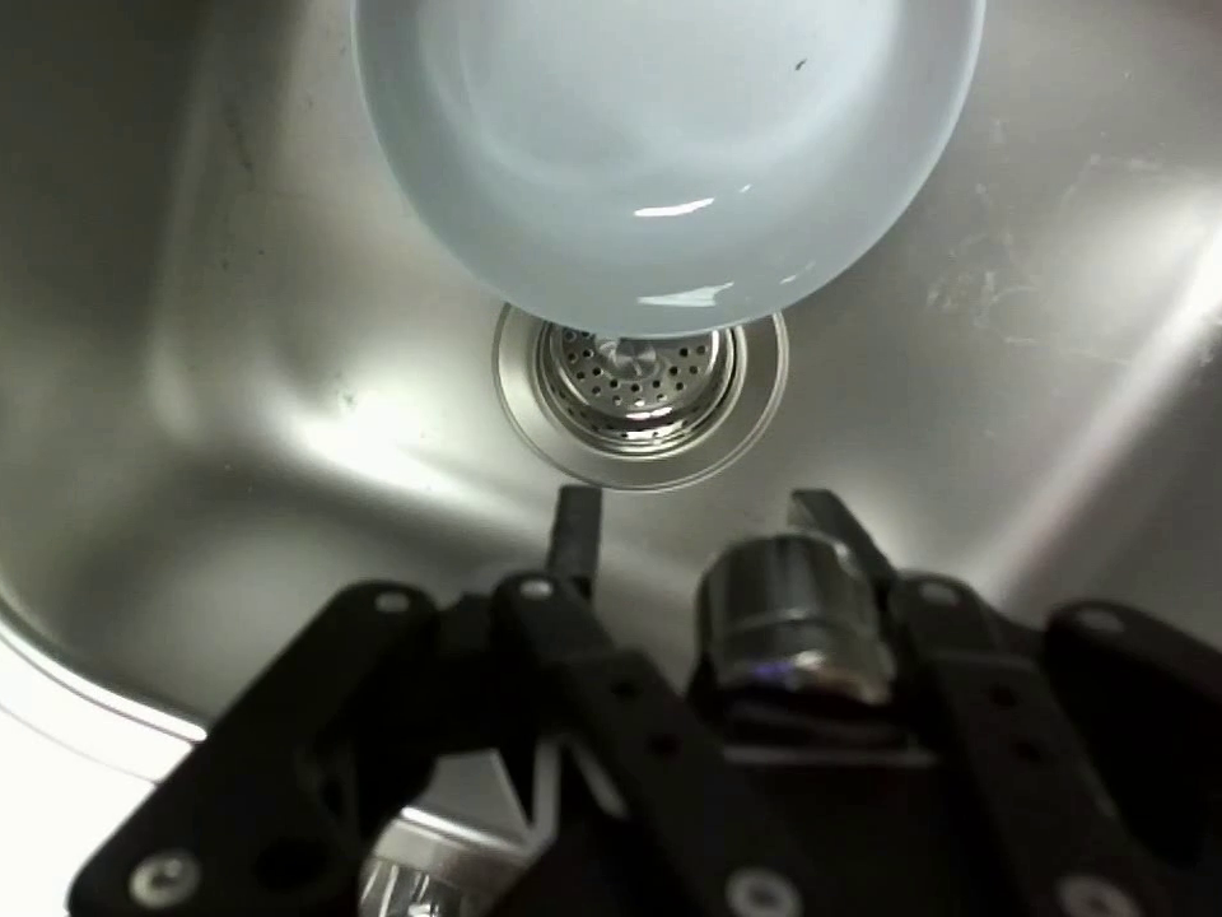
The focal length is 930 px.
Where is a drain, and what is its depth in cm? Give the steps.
Position in the image: (638, 412)
Endpoints: (501, 395), (775, 404)
Span in the image = √((775 − 501)² + (404 − 395)²) = 274 px
True span ≈ 11.8 cm
Distance = focal length × true span / span in the image = 930 × 11.8 / 274 = 40.1 cm
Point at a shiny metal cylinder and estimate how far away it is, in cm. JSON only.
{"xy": [797, 619], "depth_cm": 11.9}
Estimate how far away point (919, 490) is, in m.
0.408
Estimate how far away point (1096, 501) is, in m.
0.392
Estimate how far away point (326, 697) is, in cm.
10.2
